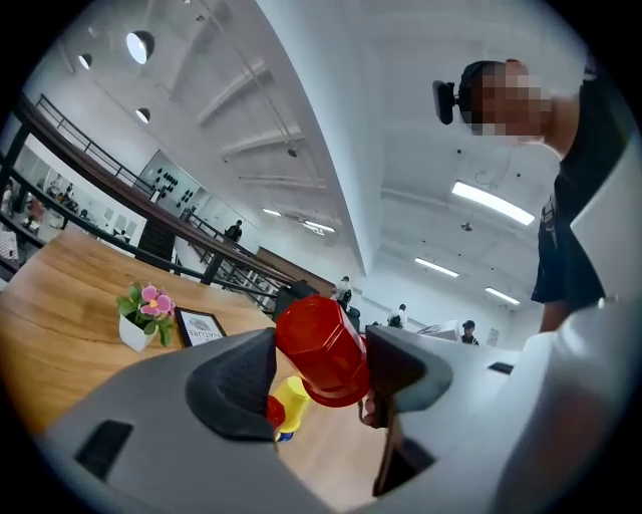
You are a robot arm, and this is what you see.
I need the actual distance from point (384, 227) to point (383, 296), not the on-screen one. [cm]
214.7 centimetres
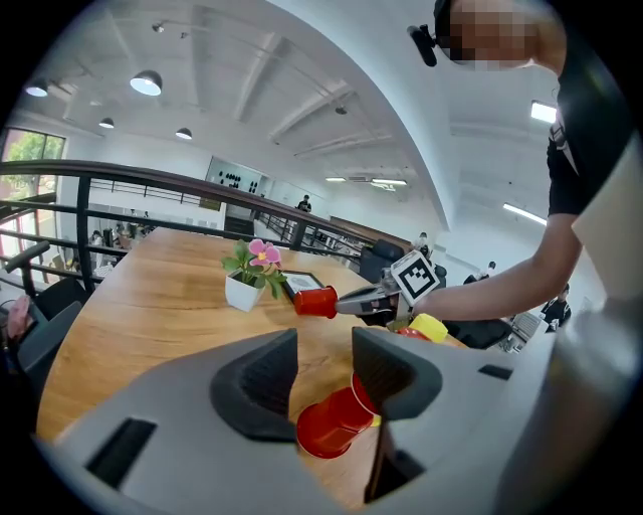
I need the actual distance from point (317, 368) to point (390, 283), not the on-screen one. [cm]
19.6 centimetres
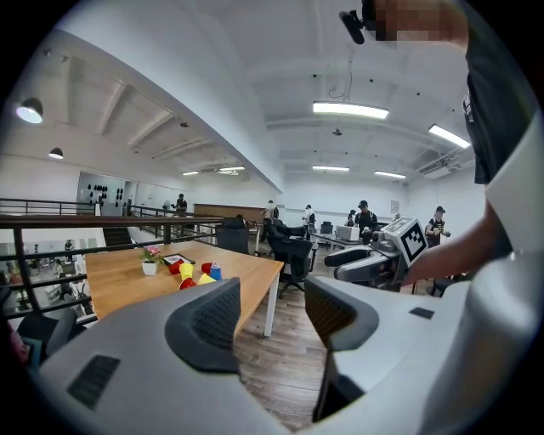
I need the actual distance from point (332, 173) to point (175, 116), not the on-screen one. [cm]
556.1 centimetres
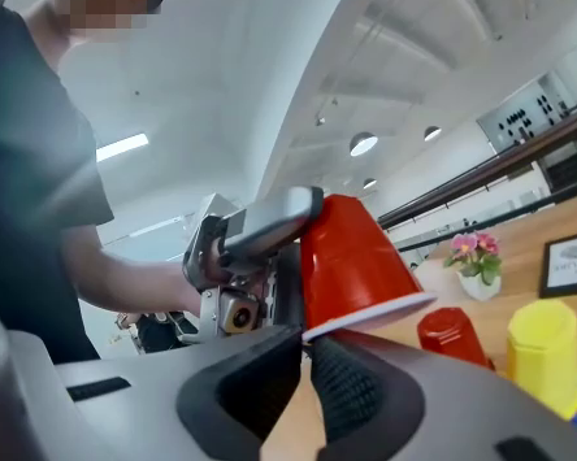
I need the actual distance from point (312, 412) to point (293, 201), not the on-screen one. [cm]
37.0 centimetres
